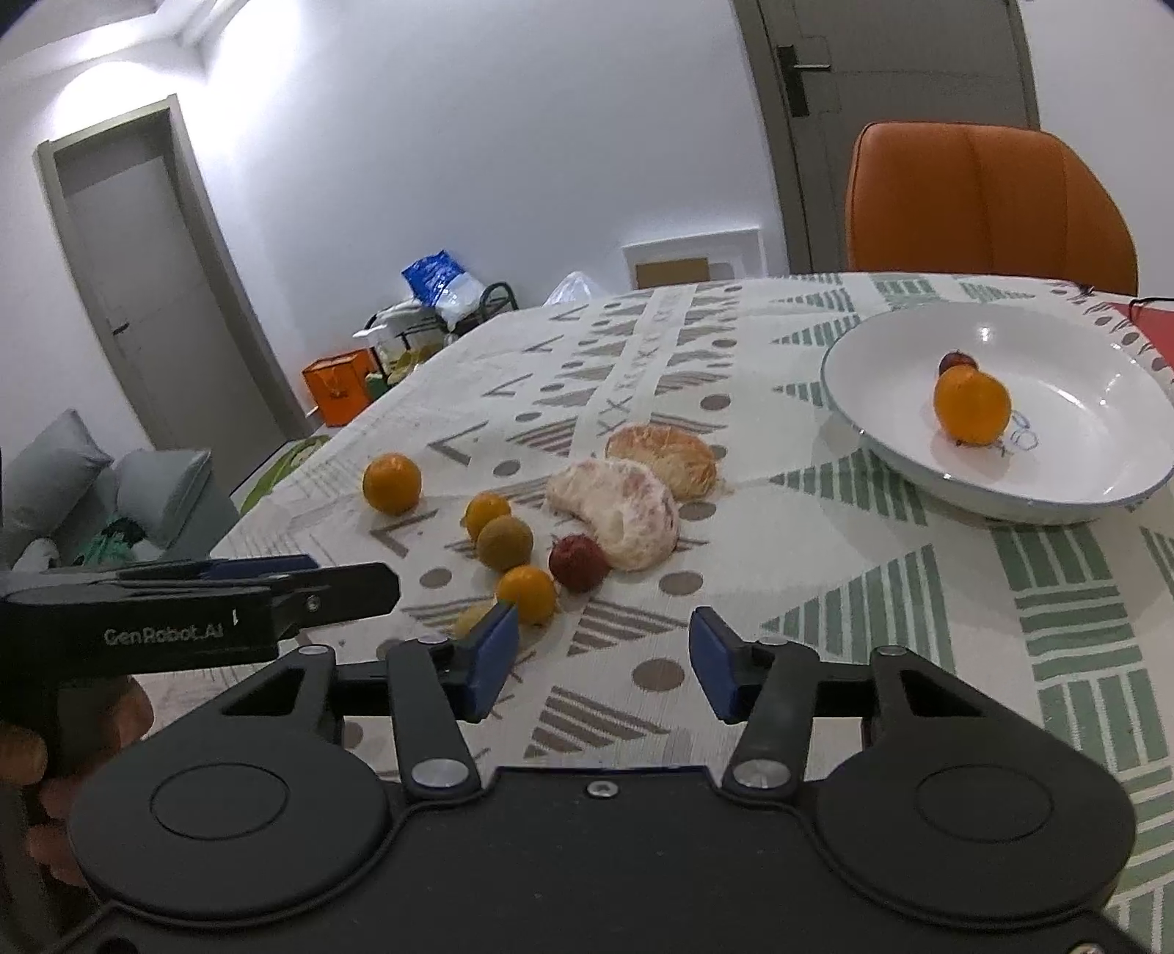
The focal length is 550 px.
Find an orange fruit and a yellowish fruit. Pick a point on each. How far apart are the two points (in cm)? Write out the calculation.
Orange fruit: at (972, 405), depth ≈ 22.4 cm
Yellowish fruit: at (527, 588), depth ≈ 22.5 cm
Difference across the image ≈ 22.9 cm
Depth difference = 22.5 - 22.4 = 0.1 cm
Distance = √(difference across the image² + depth difference²) = √(22.9² + 0.1²) = 22.9 cm
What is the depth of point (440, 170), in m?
1.749
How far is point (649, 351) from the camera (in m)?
0.432
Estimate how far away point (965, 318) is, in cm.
28.8
